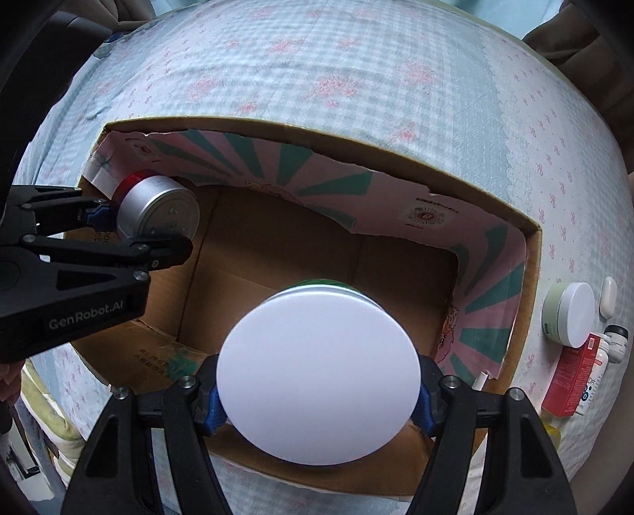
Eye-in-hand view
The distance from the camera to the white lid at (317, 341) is 71 mm.
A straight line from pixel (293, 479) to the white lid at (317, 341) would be 86 mm long.
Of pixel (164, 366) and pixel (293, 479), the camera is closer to pixel (293, 479).
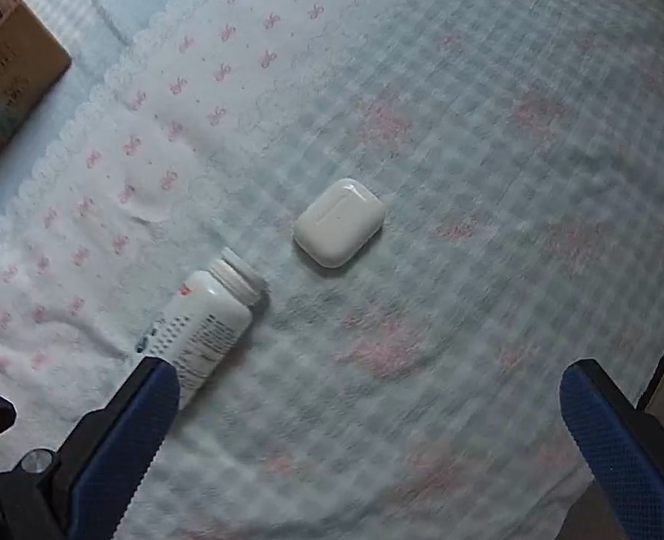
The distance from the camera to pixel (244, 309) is 270 mm.
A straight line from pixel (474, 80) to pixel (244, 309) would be 237 mm long.
